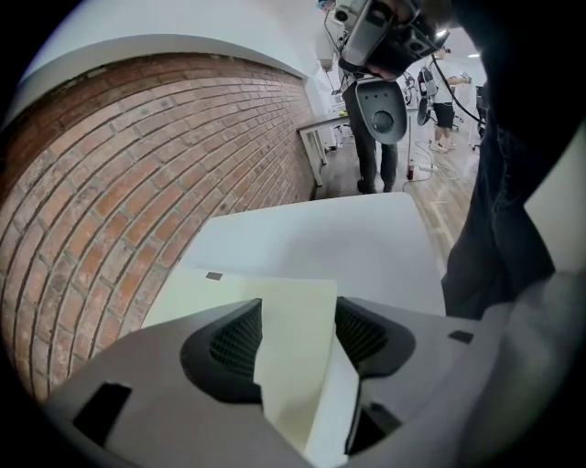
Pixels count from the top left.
Find which of the point at (400, 264) and the point at (258, 111) lies farther from the camera.

point at (258, 111)

Tell me the distance from the viewpoint to the point at (283, 180). Answer in cm. Roughly is fine.

102

What depth would a depth sensor at the camera report for the point at (321, 112)? Answer in cm. Roughly is fine.

203

If I'm looking through this camera, how far away is the point at (308, 193)? Answer in cm. Roughly is fine.

150

